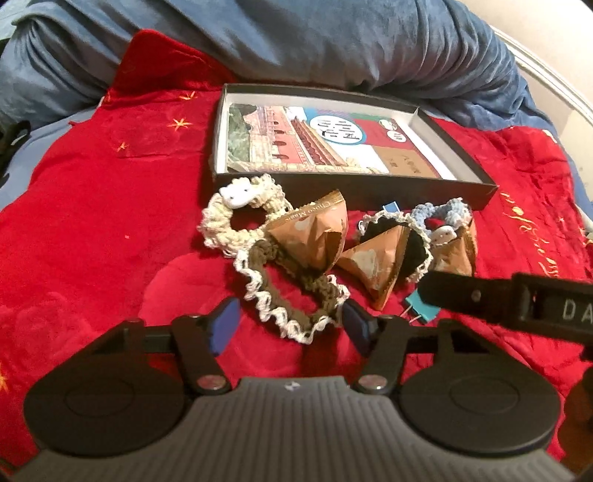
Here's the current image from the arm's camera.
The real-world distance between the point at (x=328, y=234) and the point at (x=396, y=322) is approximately 0.086 m.
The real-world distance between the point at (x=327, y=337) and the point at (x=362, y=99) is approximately 0.360 m.
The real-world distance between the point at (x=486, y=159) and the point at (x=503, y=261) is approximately 0.275 m.
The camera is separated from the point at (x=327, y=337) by 0.164 m.
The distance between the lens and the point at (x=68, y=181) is 0.208 m.
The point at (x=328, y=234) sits 0.172 m from the camera.
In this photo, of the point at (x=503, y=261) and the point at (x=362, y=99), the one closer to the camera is the point at (x=503, y=261).
